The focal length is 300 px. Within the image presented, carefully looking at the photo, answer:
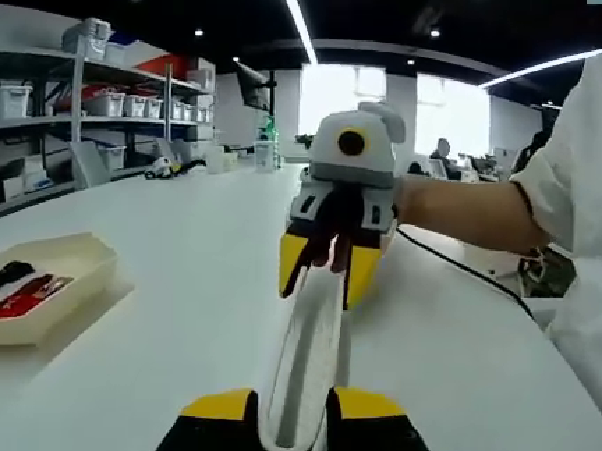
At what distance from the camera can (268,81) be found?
207.9 centimetres

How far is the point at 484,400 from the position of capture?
0.118 metres

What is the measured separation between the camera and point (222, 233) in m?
0.391

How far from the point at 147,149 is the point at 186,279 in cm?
386.1

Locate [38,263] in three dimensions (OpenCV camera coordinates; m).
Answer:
(-0.305, 0.033, 0.238)

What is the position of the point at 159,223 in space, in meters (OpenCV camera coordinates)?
(-0.225, -0.008, 0.432)

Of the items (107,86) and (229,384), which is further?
(107,86)

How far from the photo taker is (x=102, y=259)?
235 mm

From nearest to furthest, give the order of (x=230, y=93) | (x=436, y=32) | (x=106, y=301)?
(x=106, y=301)
(x=436, y=32)
(x=230, y=93)

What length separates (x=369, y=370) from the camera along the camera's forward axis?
0.489 ft

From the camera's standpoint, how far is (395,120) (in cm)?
25.0

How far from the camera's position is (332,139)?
0.811ft

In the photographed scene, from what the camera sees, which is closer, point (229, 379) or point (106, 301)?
point (229, 379)

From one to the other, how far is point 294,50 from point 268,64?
637 millimetres

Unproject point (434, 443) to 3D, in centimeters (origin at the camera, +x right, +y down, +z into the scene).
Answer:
(6.3, 9.7, 9.7)

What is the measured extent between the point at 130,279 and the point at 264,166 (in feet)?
3.484

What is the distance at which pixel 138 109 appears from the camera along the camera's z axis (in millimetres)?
2635

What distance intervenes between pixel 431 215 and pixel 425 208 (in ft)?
0.035

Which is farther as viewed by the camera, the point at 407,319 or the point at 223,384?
the point at 407,319

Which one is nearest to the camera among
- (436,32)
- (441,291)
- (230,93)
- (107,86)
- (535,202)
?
(441,291)

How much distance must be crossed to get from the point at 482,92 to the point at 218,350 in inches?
267.93

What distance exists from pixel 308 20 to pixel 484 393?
4906mm

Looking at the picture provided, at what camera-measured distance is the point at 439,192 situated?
1.050 feet
